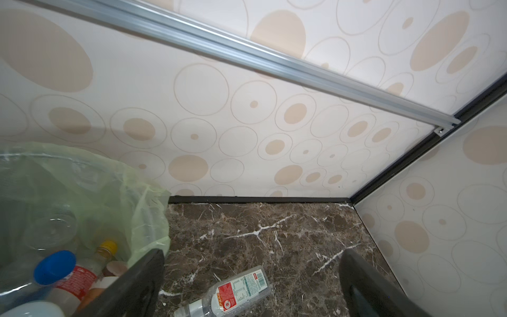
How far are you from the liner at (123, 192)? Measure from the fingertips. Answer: It measures 19.1 centimetres.
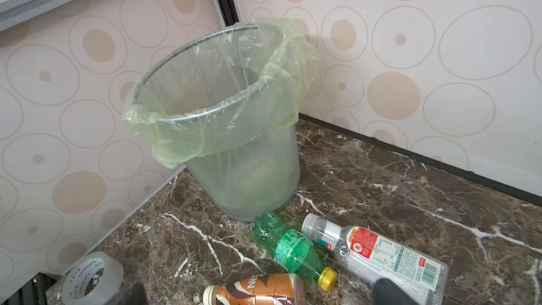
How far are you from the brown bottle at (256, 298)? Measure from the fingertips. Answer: It measures 28.6 centimetres.
